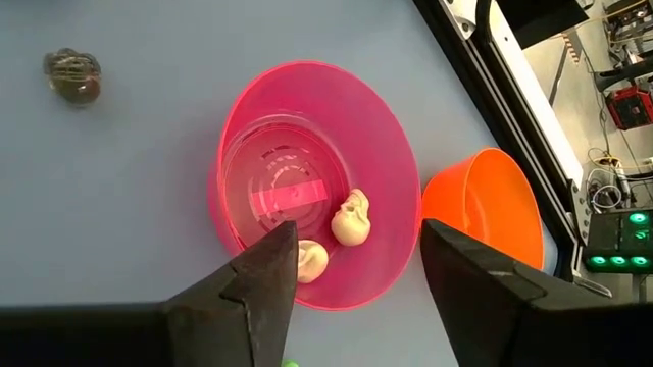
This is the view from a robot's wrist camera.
Is the cream skull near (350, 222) less than 0.04 m in width?
yes
Tell me whether the cream skull needs to go down or up in the image to reach the pink cup.
up
